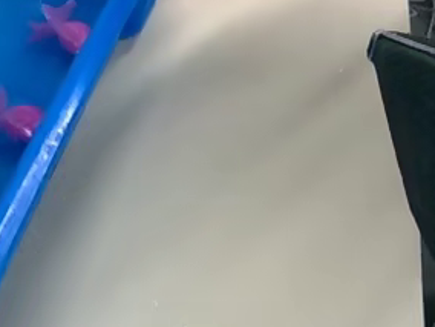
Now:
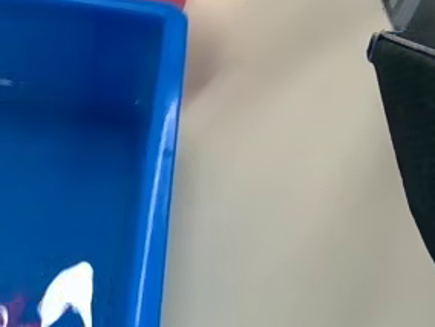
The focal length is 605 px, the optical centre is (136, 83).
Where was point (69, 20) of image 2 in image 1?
out of view
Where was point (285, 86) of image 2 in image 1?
out of view
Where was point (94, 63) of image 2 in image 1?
out of view
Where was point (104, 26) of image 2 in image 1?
out of view
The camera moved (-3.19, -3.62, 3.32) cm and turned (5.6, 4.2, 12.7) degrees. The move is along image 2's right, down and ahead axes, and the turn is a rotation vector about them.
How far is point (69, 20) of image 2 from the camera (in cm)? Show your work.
Same point in image 1: out of view, so can't triangulate
Depth by eye ~ 25.8 cm
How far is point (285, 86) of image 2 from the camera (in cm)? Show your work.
Same point in image 1: out of view, so can't triangulate
Depth by eye ~ 33.5 cm
